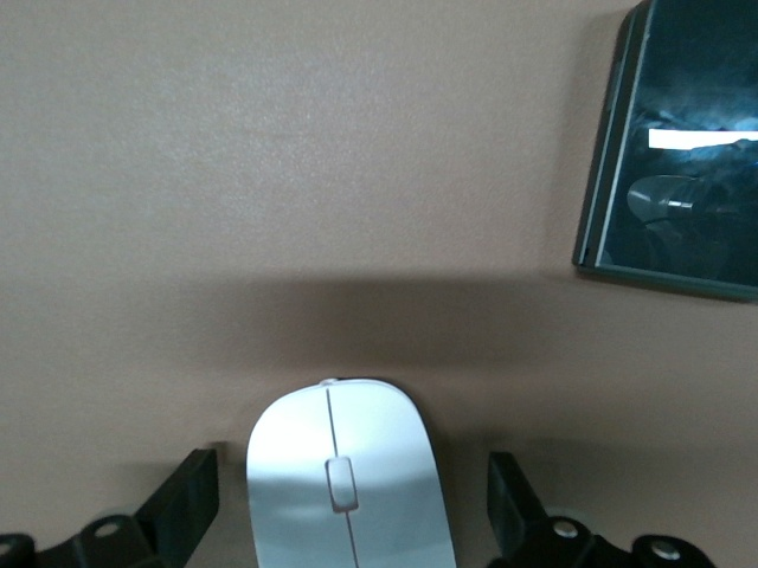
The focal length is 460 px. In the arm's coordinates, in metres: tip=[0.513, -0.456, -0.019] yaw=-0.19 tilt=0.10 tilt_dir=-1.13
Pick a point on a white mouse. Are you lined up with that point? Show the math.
White mouse: pixel (346, 494)
Where the gripper would land: (353, 462)
Error right in the picture ~ -0.002 m
Error up in the picture ~ 0.003 m
Picture right, in the arm's axes = (cos(yaw), sin(yaw)) = (cos(-0.19), sin(-0.19)) = (0.982, -0.189)
Picture up, in the arm's axes = (-sin(yaw), cos(yaw)) = (0.189, 0.982)
Move = error right * picture right + error up * picture up = -0.002 * (0.982, -0.189) + 0.003 * (0.189, 0.982) = (-0.001, 0.003) m
Goal = tip + move = (0.513, -0.456) + (-0.001, 0.003) = (0.512, -0.453) m
Length of the move = sqrt((-0.001)**2 + 0.003**2) = 0.003 m
Lined up (within 0.02 m)? 0.003 < 0.02, so yes
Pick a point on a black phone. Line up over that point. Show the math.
Black phone: pixel (669, 215)
Where the gripper would land: (353, 462)
Error right in the picture ~ 0.098 m
Error up in the picture ~ 0.086 m
Picture right, in the arm's axes = (cos(yaw), sin(yaw)) = (cos(-0.19), sin(-0.19)) = (0.982, -0.189)
Picture up, in the arm's axes = (-sin(yaw), cos(yaw)) = (0.189, 0.982)
Move = error right * picture right + error up * picture up = 0.098 * (0.982, -0.189) + 0.086 * (0.189, 0.982) = (0.112, 0.066) m
Goal = tip + move = (0.513, -0.456) + (0.112, 0.066) = (0.625, -0.390) m
Length of the move = sqrt(0.112**2 + 0.066**2) = 0.130 m
Lined up before the move (within 0.02 m)? 0.130 >= 0.02, so no
